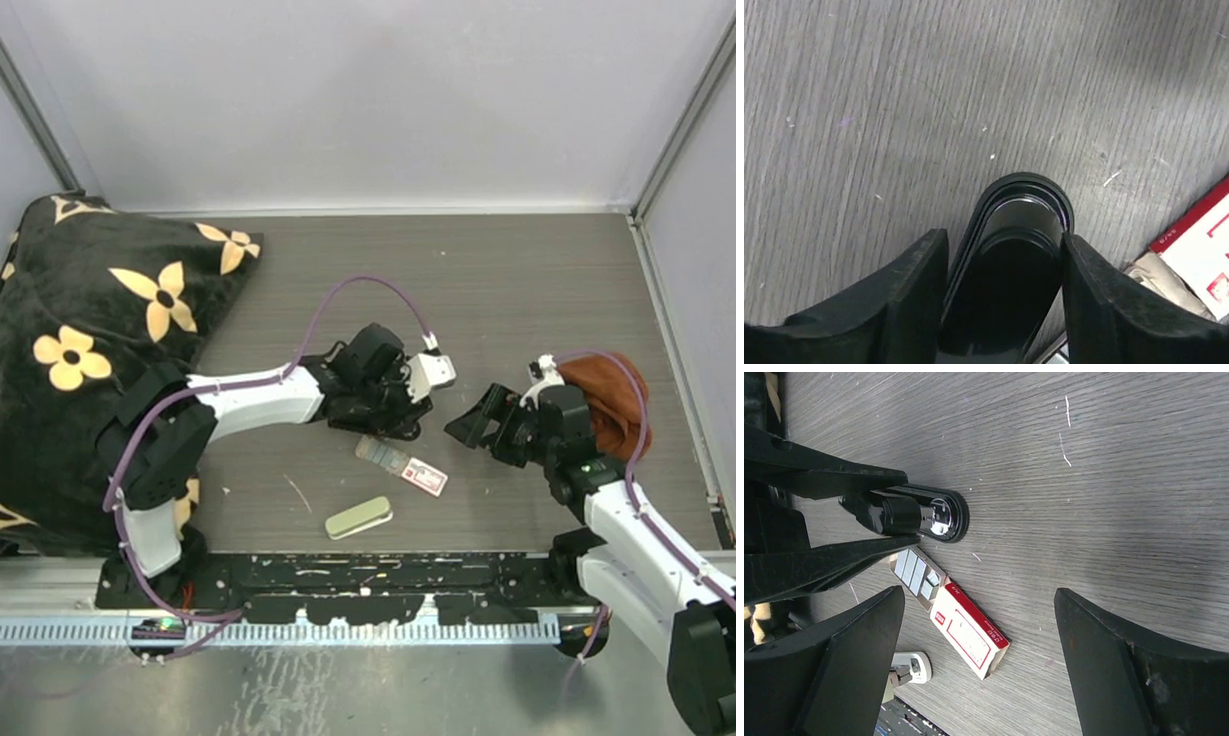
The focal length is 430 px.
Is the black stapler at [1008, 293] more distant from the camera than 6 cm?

Yes.

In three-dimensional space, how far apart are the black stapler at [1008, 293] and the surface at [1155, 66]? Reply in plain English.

Between the black stapler at [1008, 293] and the surface at [1155, 66], the distance is 11.2 cm.

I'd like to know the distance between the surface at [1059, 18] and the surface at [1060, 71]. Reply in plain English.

From the surface at [1059, 18] to the surface at [1060, 71] it is 2.1 cm.

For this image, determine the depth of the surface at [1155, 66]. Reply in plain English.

From the lens, the surface at [1155, 66] is about 17.2 cm away.

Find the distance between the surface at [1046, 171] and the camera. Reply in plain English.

The surface at [1046, 171] sits 17.9 cm from the camera.

